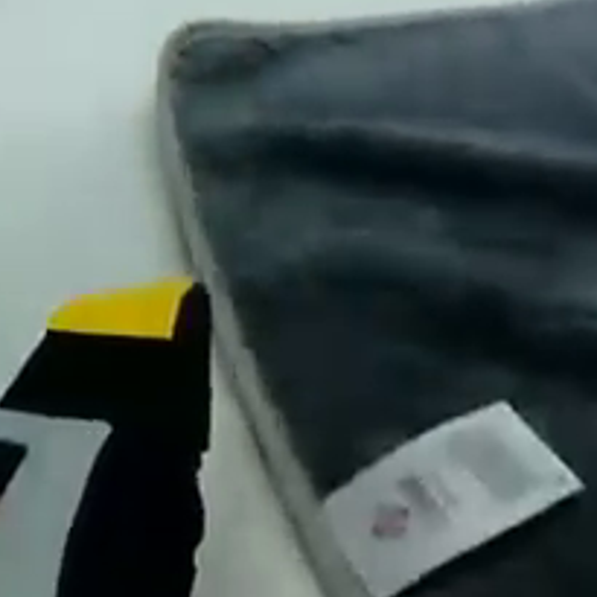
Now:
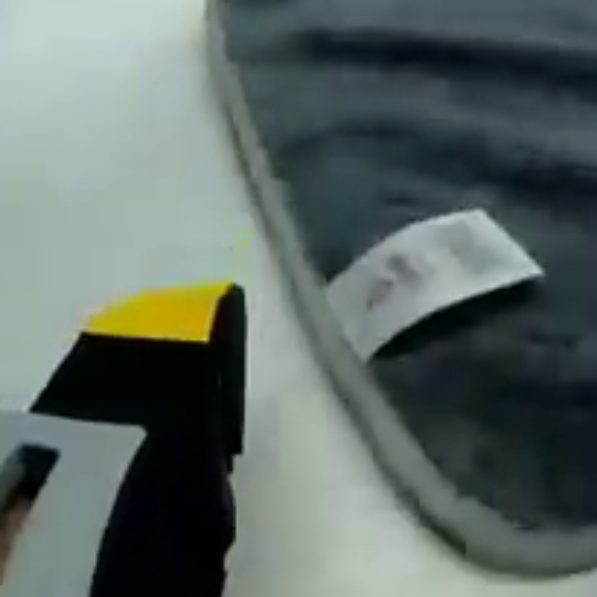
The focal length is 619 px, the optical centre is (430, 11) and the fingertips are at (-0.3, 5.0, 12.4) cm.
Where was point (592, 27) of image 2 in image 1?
out of view
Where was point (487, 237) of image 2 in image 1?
[515, 447]
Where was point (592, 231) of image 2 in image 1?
out of view
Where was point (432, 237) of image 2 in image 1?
[450, 451]
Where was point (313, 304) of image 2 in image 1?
[305, 515]
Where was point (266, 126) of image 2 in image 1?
[231, 260]
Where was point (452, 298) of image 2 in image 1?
[482, 536]
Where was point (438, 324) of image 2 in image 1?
[465, 562]
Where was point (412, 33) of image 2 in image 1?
[397, 135]
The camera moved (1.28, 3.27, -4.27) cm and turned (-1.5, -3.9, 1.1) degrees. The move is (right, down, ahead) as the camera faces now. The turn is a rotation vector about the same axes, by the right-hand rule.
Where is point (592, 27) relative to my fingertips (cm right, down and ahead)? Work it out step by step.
Match in image 1: out of view, so can't triangulate
Estimated depth: about 29.2 cm
Right of the camera: about 7.8 cm
Down from the camera: about 0.8 cm
From the fingertips = (right, down, depth) - fingertips = (7.8, 0.8, 29.2) - (-0.3, 5.0, 12.4) = (8.1, -4.2, 16.8) cm
Between the fingers? no
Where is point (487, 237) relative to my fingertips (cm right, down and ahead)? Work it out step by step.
Match in image 1: (515, 447)
Lens distortion: too large to triangulate
Estimated depth: about 15.6 cm
Right of the camera: about 1.5 cm
Down from the camera: about 6.0 cm
From the fingertips = (right, down, depth) - fingertips = (1.5, 6.0, 15.6) - (-0.3, 5.0, 12.4) = (1.8, 1.0, 3.2) cm
Between the fingers? no
